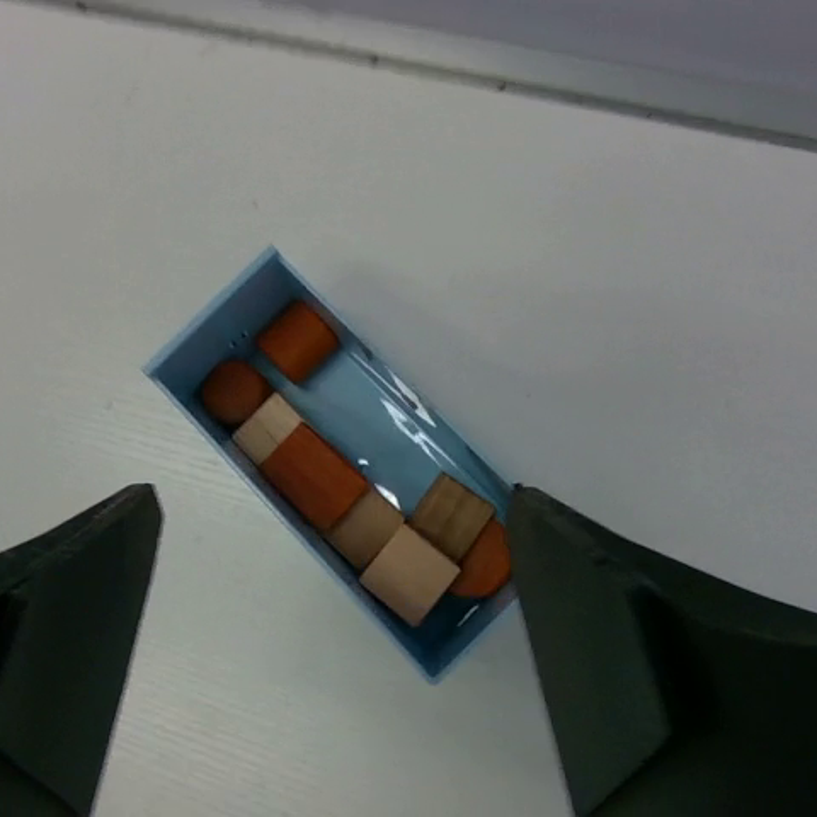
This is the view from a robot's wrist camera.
estimated width of the reddish round-topped block at pixel (234, 390): 31mm
the orange-brown block at pixel (305, 468) real width: 31mm
the orange-brown block at pixel (305, 468) long side: 44mm
spatial distance the orange-brown block at pixel (305, 468) to the light blue box at pixel (354, 400): 52mm
